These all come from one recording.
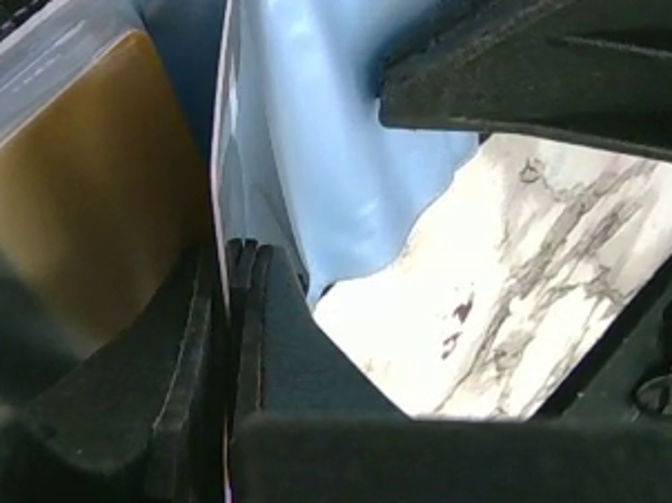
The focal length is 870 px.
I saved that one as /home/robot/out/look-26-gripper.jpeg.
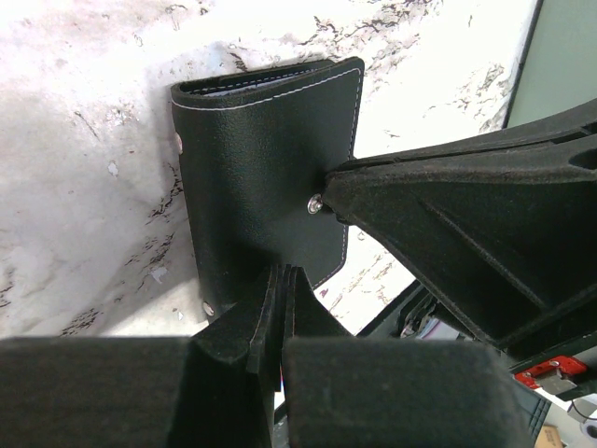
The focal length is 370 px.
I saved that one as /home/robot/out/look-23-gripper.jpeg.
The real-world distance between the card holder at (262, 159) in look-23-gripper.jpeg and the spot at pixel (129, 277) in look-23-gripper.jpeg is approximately 0.062 metres.
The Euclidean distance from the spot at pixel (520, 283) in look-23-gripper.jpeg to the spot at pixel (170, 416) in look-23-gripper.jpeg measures 0.107 metres.
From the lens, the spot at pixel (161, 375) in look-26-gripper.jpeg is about 0.090 metres away.
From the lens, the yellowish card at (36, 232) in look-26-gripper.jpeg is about 0.119 metres away.
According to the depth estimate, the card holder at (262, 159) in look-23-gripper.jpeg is 0.117 metres from the camera.
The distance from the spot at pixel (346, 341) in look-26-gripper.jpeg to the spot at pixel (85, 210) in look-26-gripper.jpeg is 0.112 metres.
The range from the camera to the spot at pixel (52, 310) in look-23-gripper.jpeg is 0.110 metres.
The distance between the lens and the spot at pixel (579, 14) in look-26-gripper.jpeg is 0.158 metres.
